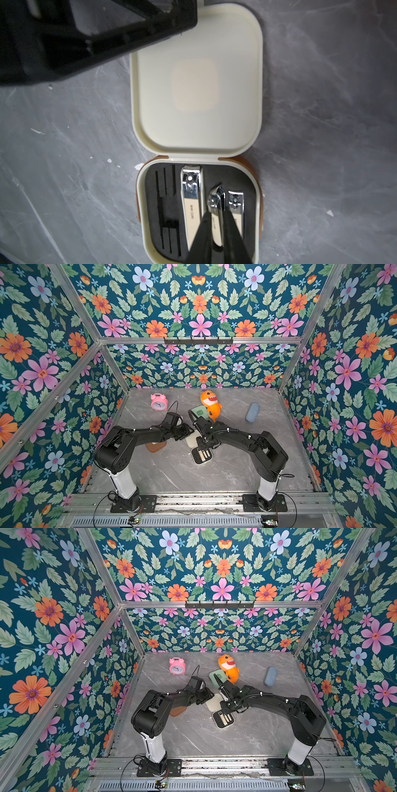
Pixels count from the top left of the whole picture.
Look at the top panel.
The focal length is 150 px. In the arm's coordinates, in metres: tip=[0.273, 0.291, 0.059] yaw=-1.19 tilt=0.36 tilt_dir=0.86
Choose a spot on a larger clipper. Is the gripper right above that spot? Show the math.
Larger clipper: at (192, 195)
Going straight down, the gripper lands at: (217, 193)
Offset right in the image ≈ -0.020 m
Offset up in the image ≈ -0.003 m
Image right, in the arm's axes = (cos(yaw), sin(yaw)) = (cos(-1.19), sin(-1.19)) = (0.372, -0.928)
Image up, in the arm's axes = (-sin(yaw), cos(yaw)) = (0.928, 0.372)
Move = offset right × image right + offset up × image up = -0.020 × (0.372, -0.928) + (-0.003) × (0.928, 0.372) = (-0.010, 0.017) m
New position = tip + move = (0.273, 0.291) + (-0.010, 0.017) = (0.263, 0.308) m
Length of the move = √((-0.010)² + 0.017²) = 0.01972 m
Lined up (within 0.02 m)? 0.01972 < 0.02, so yes
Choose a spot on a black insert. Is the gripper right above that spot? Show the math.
Black insert: at (167, 207)
Going straight down, the gripper lands at: (217, 193)
Offset right in the image ≈ -0.045 m
Offset up in the image ≈ -0.019 m
Image right, in the arm's axes = (cos(yaw), sin(yaw)) = (cos(-1.19), sin(-1.19)) = (0.372, -0.928)
Image up, in the arm's axes = (-sin(yaw), cos(yaw)) = (0.928, 0.372)
Move = offset right × image right + offset up × image up = -0.045 × (0.372, -0.928) + (-0.019) × (0.928, 0.372) = (-0.034, 0.035) m
New position = tip + move = (0.273, 0.291) + (-0.034, 0.035) = (0.239, 0.326) m
Length of the move = √((-0.034)² + 0.035²) = 0.049 m
Lined up (within 0.02 m)? 0.049 ≥ 0.02, so no
